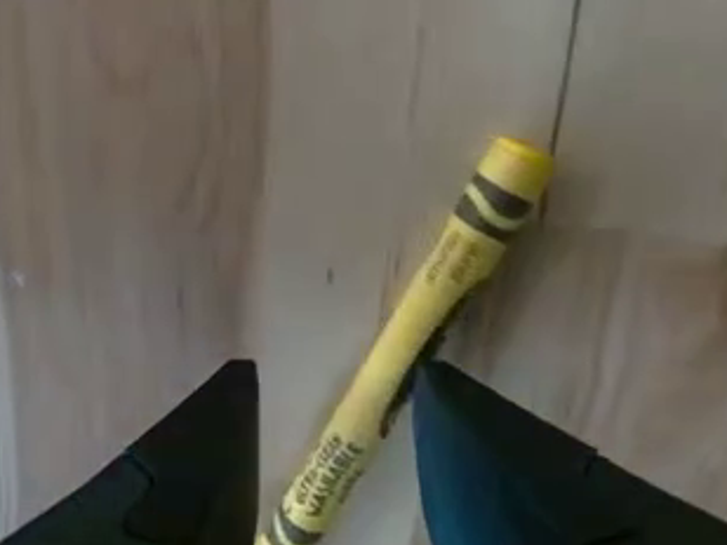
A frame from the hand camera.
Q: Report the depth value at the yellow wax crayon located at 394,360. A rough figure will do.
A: Approximately 11cm.
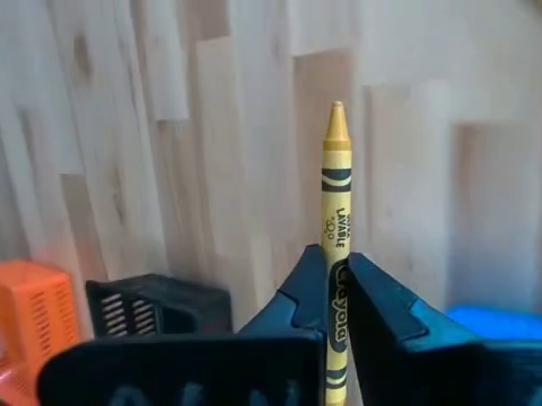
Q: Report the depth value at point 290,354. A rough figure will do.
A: Approximately 4cm.
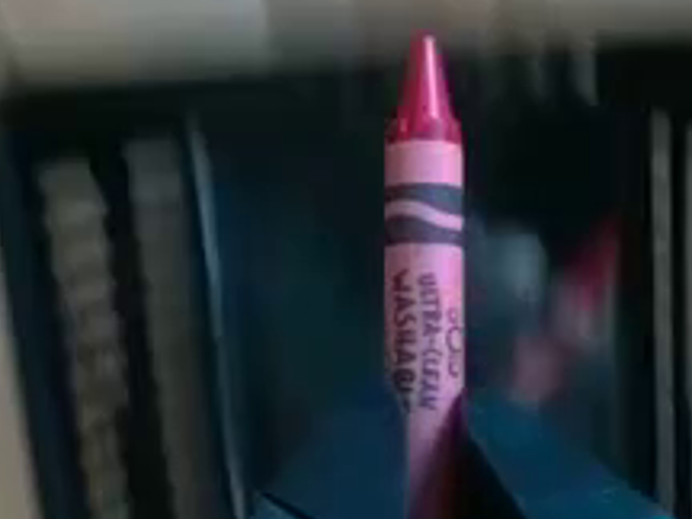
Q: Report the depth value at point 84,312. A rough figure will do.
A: Approximately 19cm.
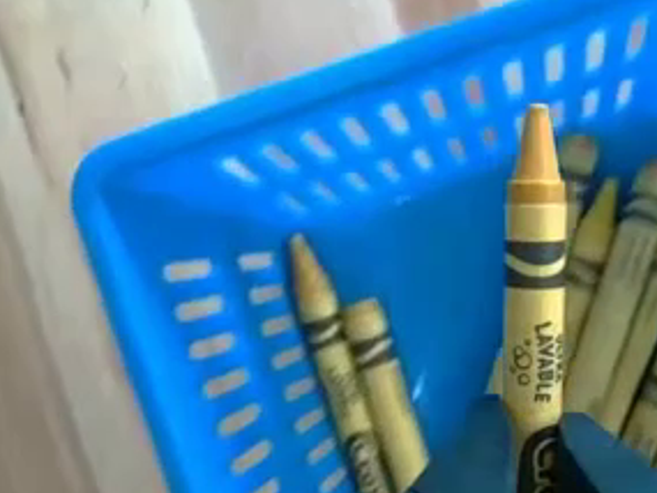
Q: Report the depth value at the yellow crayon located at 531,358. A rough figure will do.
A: Approximately 9cm.
